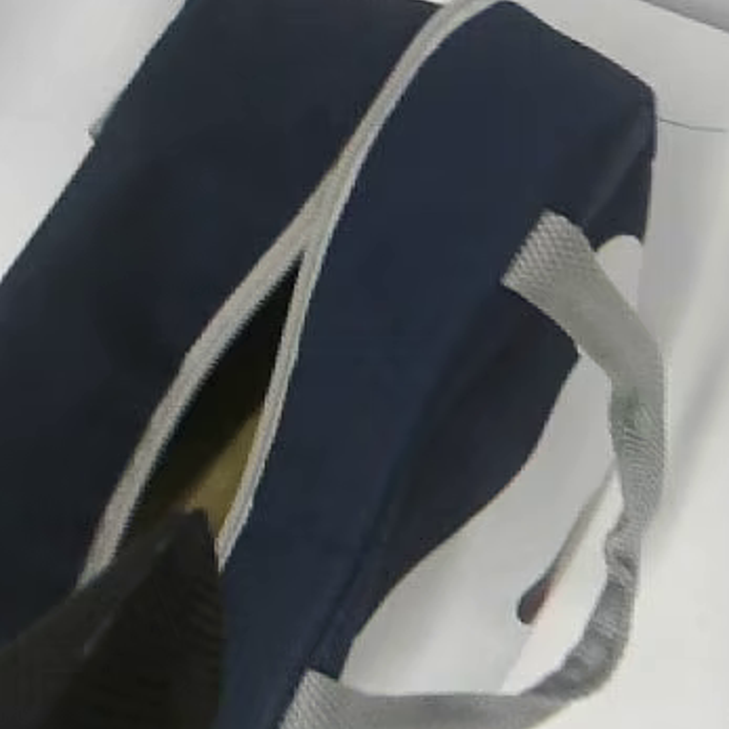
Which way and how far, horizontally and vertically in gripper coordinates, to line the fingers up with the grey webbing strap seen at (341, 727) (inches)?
Left 1.1 inches, then down 3.3 inches
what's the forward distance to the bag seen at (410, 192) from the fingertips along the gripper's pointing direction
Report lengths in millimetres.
Roughly 108 millimetres
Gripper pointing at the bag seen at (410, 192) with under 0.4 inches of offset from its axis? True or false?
False
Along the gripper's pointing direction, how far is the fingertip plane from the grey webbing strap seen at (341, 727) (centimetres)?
Roughly 6.6 centimetres
